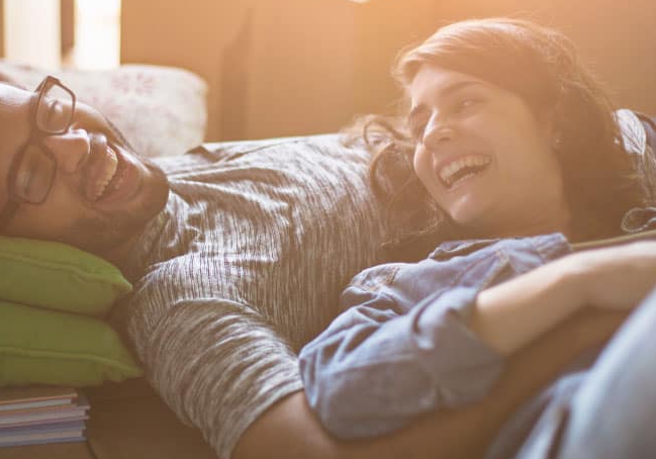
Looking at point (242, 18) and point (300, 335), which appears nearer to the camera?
point (300, 335)

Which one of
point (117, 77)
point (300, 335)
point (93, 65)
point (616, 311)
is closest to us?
point (616, 311)

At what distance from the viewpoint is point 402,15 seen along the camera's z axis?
7.61 ft

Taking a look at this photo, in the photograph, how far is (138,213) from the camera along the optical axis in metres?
1.45

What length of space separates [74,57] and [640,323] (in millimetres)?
2640

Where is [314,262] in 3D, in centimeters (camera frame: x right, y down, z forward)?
(-2, 4, 146)

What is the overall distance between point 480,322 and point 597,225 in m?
0.47

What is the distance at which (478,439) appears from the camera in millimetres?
1038

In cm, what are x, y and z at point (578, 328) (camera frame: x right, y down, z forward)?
(24, 9, 103)

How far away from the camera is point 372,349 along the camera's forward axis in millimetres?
1076

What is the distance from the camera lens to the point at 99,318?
1.42m

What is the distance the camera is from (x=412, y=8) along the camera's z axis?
2.35 meters

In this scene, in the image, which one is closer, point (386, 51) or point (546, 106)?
point (546, 106)

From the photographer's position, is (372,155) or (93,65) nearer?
(372,155)

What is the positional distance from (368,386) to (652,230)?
0.49 m

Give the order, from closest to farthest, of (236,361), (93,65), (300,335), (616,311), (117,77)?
(616,311) → (236,361) → (300,335) → (117,77) → (93,65)

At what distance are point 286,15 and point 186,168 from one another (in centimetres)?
75

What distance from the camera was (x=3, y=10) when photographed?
2.37m

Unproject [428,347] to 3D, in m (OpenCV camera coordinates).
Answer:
(0.10, 0.11, 1.03)

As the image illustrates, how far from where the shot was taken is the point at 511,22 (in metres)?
1.57

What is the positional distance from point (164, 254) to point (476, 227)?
1.41 feet

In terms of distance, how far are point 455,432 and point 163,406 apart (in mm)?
554

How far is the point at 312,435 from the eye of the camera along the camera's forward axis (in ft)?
3.60
